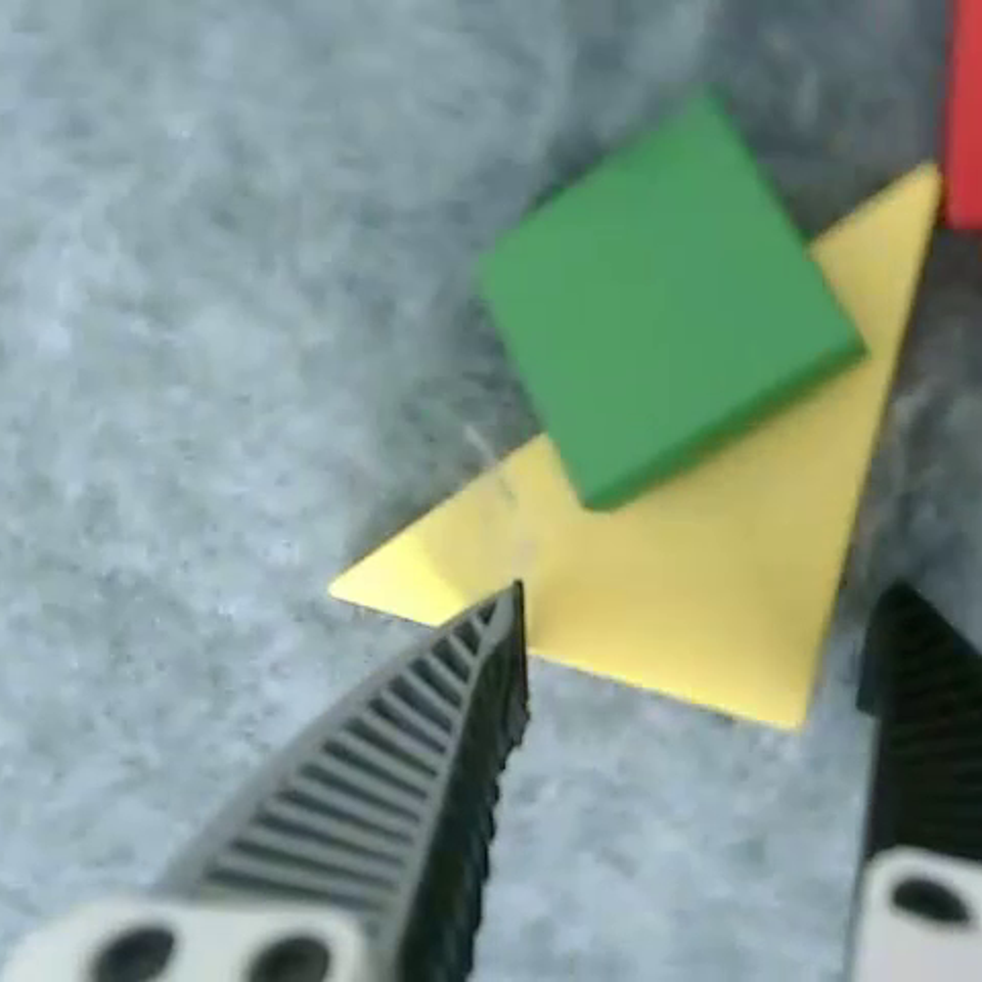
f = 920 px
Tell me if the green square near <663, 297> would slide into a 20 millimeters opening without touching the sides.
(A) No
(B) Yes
(A) No
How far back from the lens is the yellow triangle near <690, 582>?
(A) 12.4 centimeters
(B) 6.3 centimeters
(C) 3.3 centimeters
(A) 12.4 centimeters
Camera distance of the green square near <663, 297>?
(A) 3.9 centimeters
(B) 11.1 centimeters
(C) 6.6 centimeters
(B) 11.1 centimeters
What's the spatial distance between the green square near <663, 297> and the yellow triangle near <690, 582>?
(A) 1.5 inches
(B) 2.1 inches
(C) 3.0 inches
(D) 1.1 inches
(A) 1.5 inches
